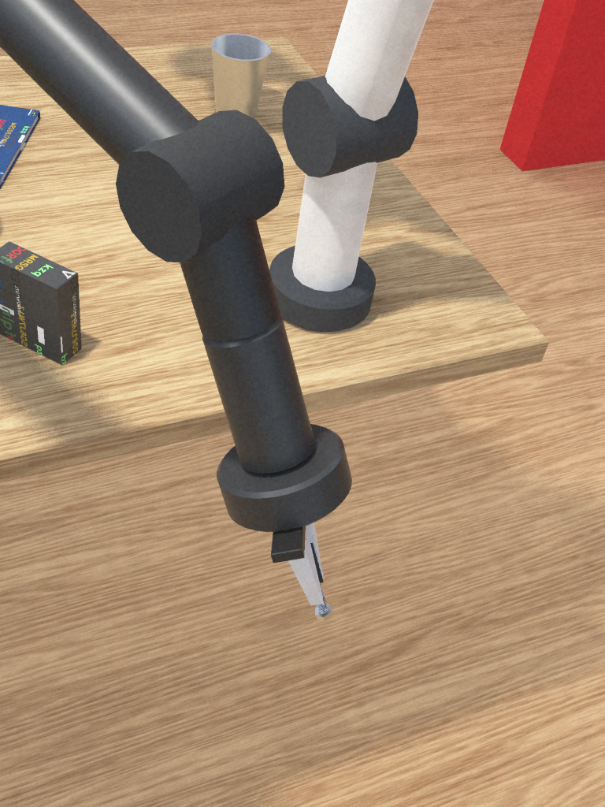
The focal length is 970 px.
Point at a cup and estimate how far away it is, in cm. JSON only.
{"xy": [239, 74], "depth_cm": 113.6}
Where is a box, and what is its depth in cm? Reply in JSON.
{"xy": [39, 303], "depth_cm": 81.3}
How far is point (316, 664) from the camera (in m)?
1.598
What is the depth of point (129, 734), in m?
1.474
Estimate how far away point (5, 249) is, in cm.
81.8
